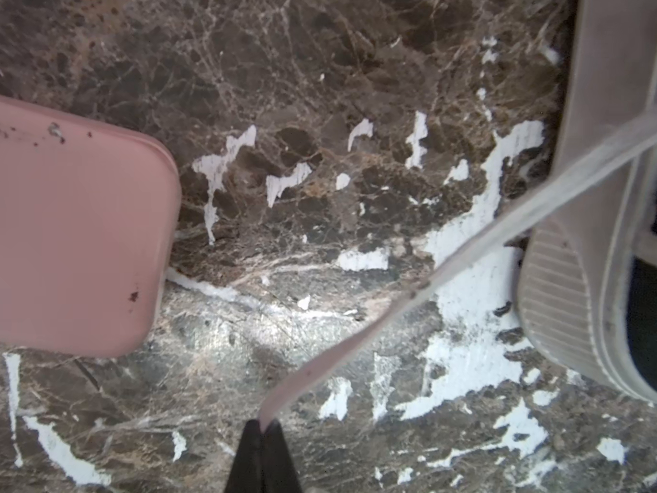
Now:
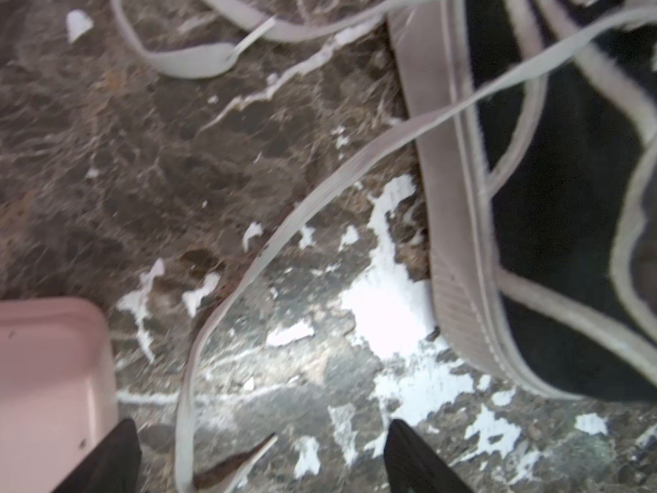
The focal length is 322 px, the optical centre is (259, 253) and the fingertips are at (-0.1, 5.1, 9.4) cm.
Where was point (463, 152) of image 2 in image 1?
[653, 92]
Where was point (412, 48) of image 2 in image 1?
out of view
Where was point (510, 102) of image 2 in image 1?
out of view
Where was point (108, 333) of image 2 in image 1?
[180, 190]
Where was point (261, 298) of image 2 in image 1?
[347, 210]
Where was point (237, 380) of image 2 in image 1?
[293, 294]
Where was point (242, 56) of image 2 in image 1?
out of view
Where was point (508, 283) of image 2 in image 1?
out of view
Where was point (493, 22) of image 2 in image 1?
out of view
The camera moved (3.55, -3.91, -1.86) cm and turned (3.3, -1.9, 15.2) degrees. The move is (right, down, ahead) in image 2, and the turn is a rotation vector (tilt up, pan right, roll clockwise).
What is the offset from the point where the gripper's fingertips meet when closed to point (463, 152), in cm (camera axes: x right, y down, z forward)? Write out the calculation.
In image 1: (653, 92)
Lens distortion: small
With the camera's turn undone = (653, 92) rotated by (-3.3, 1.9, -15.2) degrees = (611, 11)
Disparity in x = 611 − 463 = 148 px
Pixels from centre = 611 − 259 = 352 px
Depth = (focal length × move right − pixels from centre × move ahead) / disparity = (322 × 3.55 − 352 × (-1.86)) / 148 = (1143.1 − (-654.72)) / 148 = 1797.82 / 148 = 12.1 cm
Right of the camera ≈ 7.7 cm
Down from the camera ≈ -3.6 cm
From the fingertips = (right, down, depth) − fingertips = (7.7, -3.6, 12.1) − (-0.1, 5.1, 9.4) = (7.8, -8.7, 2.7) cm
Is that point where the fingertips would close? no
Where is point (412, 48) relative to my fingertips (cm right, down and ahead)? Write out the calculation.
In image 1: out of view, so can't triangulate
Depth ≈ 12.7 cm
Right of the camera ≈ 6.1 cm
Down from the camera ≈ -7.6 cm
From the fingertips = (right, down, depth) − fingertips = (6.1, -7.6, 12.7) − (-0.1, 5.1, 9.4) = (6.2, -12.7, 3.3) cm
Is that point where the fingertips would close? no
